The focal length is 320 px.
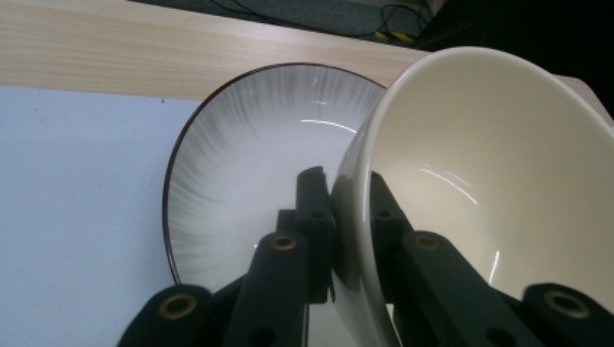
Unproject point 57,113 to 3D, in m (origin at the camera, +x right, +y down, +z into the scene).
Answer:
(-0.125, -0.030, 0.155)

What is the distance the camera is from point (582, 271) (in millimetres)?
106

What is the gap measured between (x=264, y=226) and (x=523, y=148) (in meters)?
0.120

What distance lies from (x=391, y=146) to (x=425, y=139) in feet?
0.047

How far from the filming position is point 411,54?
333 mm

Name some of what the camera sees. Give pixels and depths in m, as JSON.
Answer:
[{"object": "single shallow plate", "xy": [252, 188], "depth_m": 0.169}, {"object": "bowl", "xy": [493, 188], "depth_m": 0.134}]

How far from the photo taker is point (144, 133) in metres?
0.167

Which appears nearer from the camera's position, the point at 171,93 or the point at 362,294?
the point at 362,294

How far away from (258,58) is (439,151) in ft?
0.559

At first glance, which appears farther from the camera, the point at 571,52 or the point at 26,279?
the point at 571,52

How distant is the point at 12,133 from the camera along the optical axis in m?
0.144

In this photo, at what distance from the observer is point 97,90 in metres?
0.193

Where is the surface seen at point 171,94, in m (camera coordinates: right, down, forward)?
(-0.091, -0.053, 0.210)

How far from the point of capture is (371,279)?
0.068 m

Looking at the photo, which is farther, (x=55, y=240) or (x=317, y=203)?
(x=55, y=240)

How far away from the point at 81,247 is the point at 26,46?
14.0 cm

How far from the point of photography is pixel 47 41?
19.4 centimetres

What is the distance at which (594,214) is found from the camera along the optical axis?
0.103 meters
